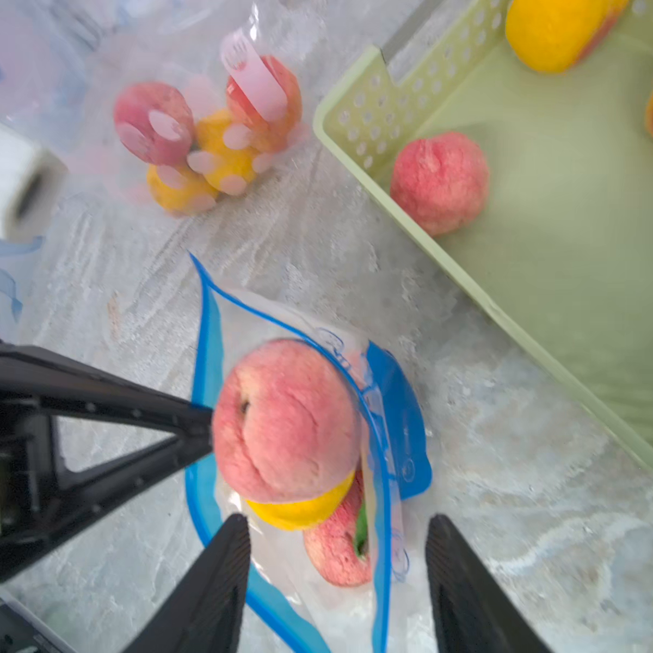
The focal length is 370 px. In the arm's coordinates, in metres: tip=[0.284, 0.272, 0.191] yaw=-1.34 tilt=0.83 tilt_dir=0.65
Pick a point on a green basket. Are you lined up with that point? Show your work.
Green basket: at (633, 262)
Spot straight below the gripper: (449, 476)
Error right in the picture ≈ 0.127 m
Error up in the picture ≈ 0.129 m
Picture right, in the arm's axes = (cos(yaw), sin(yaw)) = (cos(-1.34), sin(-1.34)) = (0.229, -0.973)
Picture up, in the arm's axes = (-sin(yaw), cos(yaw)) = (0.973, 0.229)
Move = error right × picture right + error up × picture up = 0.127 × (0.229, -0.973) + 0.129 × (0.973, 0.229) = (0.155, -0.094) m
Target = tip + move = (0.284, 0.272) + (0.155, -0.094) = (0.439, 0.178) m
Distance to move = √(0.155² + (-0.094)²) = 0.181 m
Lined up (within 0.02 m)? 0.181 ≥ 0.02, so no
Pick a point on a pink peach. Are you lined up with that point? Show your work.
Pink peach: at (441, 175)
Spot straight below the gripper: (449, 476)
Error right in the picture ≈ 0.017 m (as if seen from straight overhead; perspective puts the point's pixel left of the landing spot)
Error up in the picture ≈ 0.181 m
Picture right, in the arm's axes = (cos(yaw), sin(yaw)) = (cos(-1.34), sin(-1.34)) = (0.229, -0.973)
Picture up, in the arm's axes = (-sin(yaw), cos(yaw)) = (0.973, 0.229)
Move = error right × picture right + error up × picture up = 0.017 × (0.229, -0.973) + 0.181 × (0.973, 0.229) = (0.180, 0.025) m
Target = tip + move = (0.284, 0.272) + (0.180, 0.025) = (0.464, 0.297) m
Distance to move = √(0.180² + 0.025²) = 0.182 m
Lined up (within 0.02 m)? 0.182 ≥ 0.02, so no
